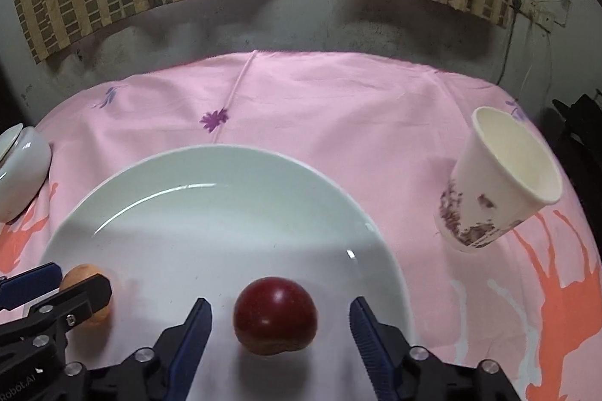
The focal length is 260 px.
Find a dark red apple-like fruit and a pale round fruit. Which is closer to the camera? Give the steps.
Dark red apple-like fruit: pixel (275, 312), depth ≈ 11.4 cm
Pale round fruit: pixel (82, 271), depth ≈ 13.6 cm
Compare the depths: 11.4 < 13.6
Answer: dark red apple-like fruit
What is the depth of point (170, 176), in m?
0.18
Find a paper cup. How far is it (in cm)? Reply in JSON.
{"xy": [505, 175], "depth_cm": 9.2}
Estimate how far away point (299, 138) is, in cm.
21.6
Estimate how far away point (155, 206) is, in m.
0.18
